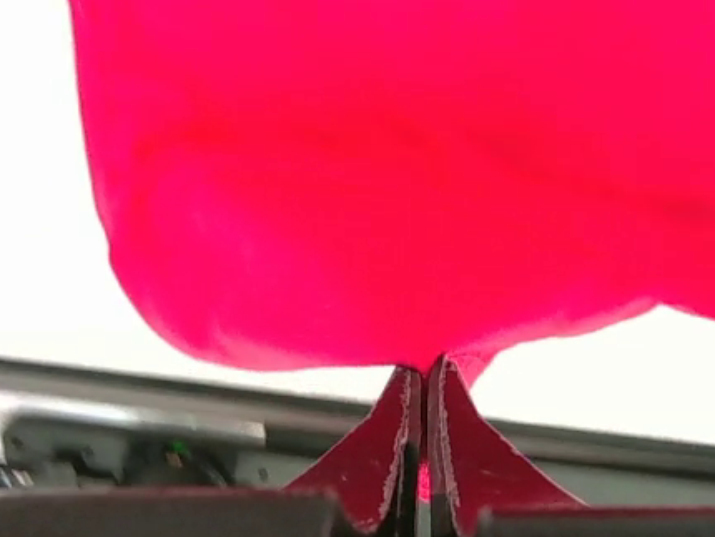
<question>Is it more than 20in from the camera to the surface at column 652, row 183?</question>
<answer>No.</answer>
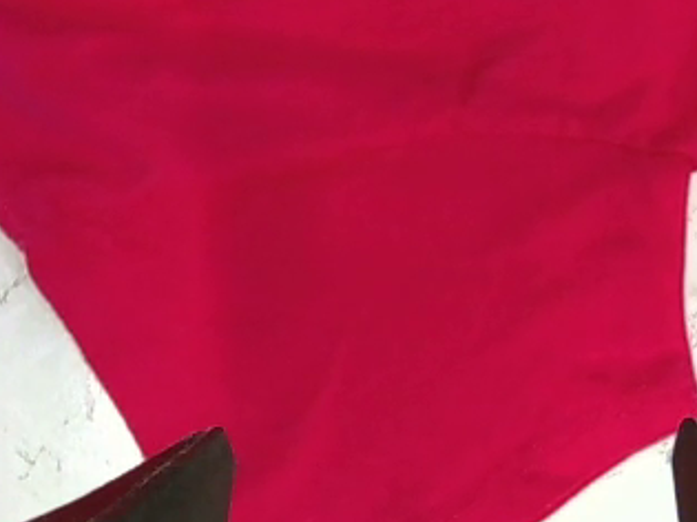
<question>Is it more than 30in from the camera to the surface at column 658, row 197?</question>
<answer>No.</answer>
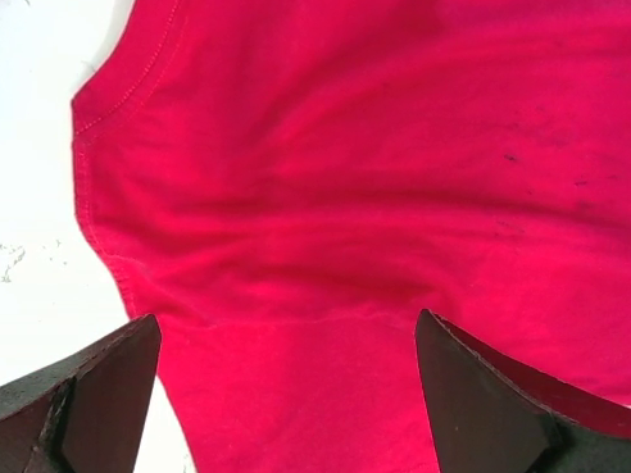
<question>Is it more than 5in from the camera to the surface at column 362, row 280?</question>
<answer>Yes.</answer>
